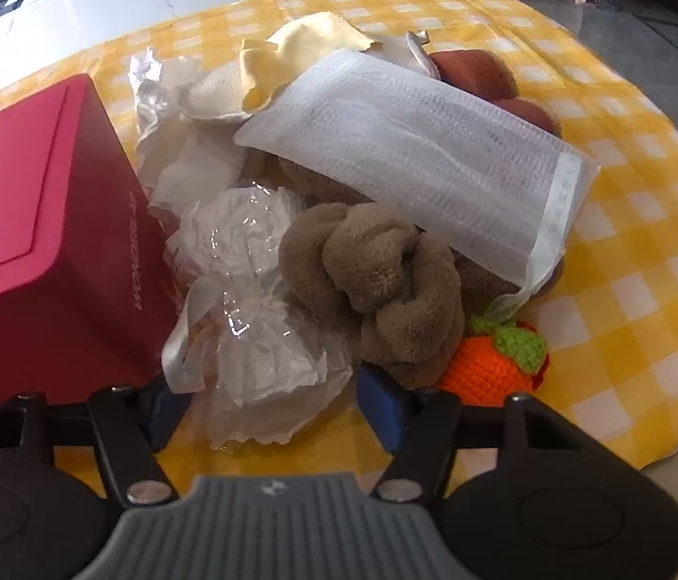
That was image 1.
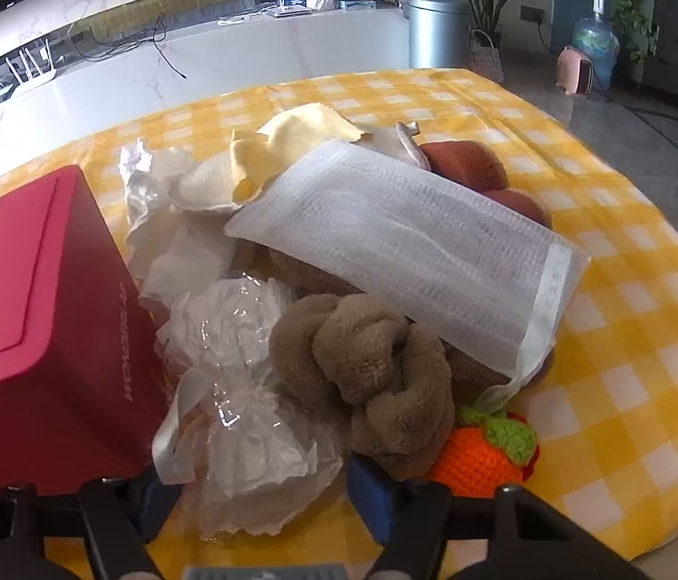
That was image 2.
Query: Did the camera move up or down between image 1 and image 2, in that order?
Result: Up.
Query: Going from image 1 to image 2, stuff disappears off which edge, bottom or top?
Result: Bottom.
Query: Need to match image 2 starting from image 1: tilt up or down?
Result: Up.
